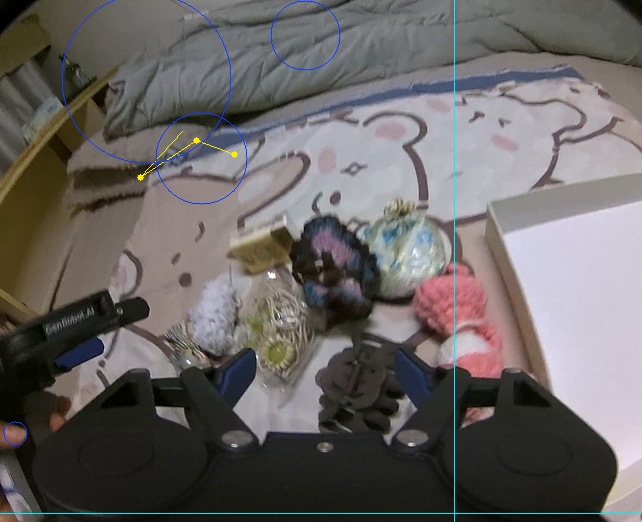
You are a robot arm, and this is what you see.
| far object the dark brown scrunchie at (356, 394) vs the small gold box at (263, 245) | the small gold box |
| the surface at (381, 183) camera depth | 35.1 centimetres |
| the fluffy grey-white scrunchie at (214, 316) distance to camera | 28.6 centimetres |
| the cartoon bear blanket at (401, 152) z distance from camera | 37.0 centimetres |
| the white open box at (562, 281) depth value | 21.8 centimetres |
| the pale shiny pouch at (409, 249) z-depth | 25.5 centimetres |
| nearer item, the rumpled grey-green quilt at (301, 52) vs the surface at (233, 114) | the rumpled grey-green quilt at (301, 52) |
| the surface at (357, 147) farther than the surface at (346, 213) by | 5.8 centimetres |
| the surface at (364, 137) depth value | 40.7 centimetres |
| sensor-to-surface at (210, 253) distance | 39.7 centimetres |
